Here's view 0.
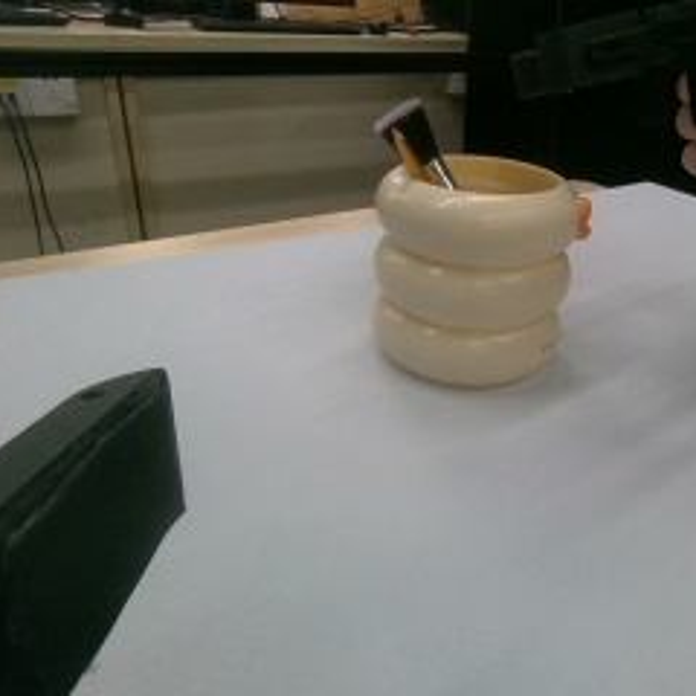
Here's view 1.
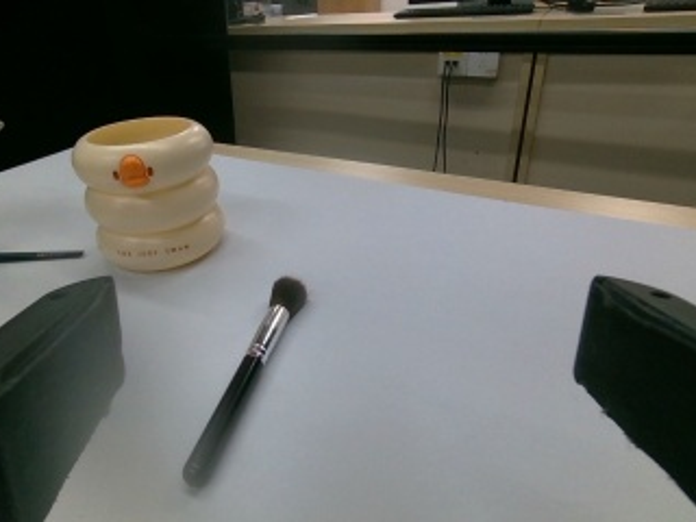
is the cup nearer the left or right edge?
left
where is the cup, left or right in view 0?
right
